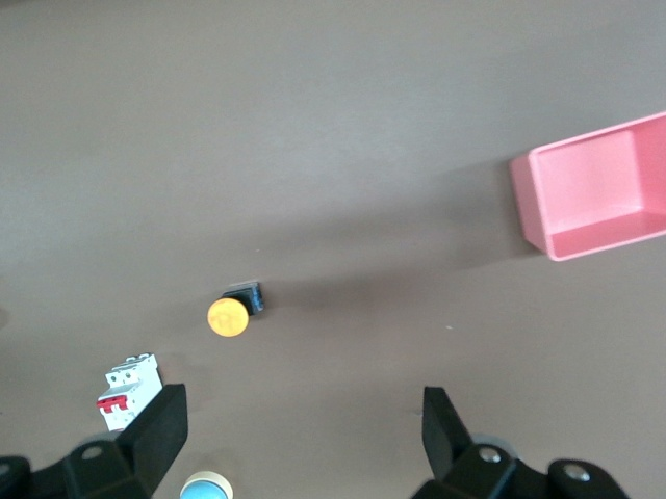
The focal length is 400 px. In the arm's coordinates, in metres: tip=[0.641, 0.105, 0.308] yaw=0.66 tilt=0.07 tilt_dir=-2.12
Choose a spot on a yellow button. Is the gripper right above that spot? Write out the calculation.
Yellow button: pixel (227, 314)
Going straight down, the gripper lands at: (339, 265)
Error right in the picture: about -0.105 m
Error up in the picture: about -0.031 m
Picture right, in the arm's axes = (cos(yaw), sin(yaw)) = (cos(0.66), sin(0.66)) = (0.790, 0.613)
Picture up, in the arm's axes = (-sin(yaw), cos(yaw)) = (-0.613, 0.790)
Move = error right * picture right + error up * picture up = -0.105 * (0.790, 0.613) + (-0.031) * (-0.613, 0.790) = (-0.064, -0.089) m
Target = tip + move = (0.641, 0.105) + (-0.064, -0.089) = (0.577, 0.016) m
Length of the move = sqrt((-0.064)^2 + (-0.089)^2) = 0.110 m
Lined up (within 0.02 m)? 0.110 >= 0.02, so no
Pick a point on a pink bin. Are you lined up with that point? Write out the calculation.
Pink bin: pixel (590, 189)
Going straight down, the gripper lands at: (339, 265)
Error right in the picture: about 0.280 m
Error up in the picture: about 0.083 m
Picture right, in the arm's axes = (cos(yaw), sin(yaw)) = (cos(0.66), sin(0.66)) = (0.790, 0.613)
Picture up, in the arm's axes = (-sin(yaw), cos(yaw)) = (-0.613, 0.790)
Move = error right * picture right + error up * picture up = 0.280 * (0.790, 0.613) + 0.083 * (-0.613, 0.790) = (0.170, 0.237) m
Target = tip + move = (0.641, 0.105) + (0.170, 0.237) = (0.811, 0.342) m
Length of the move = sqrt(0.170^2 + 0.237^2) = 0.292 m
Lined up (within 0.02 m)? 0.292 >= 0.02, so no
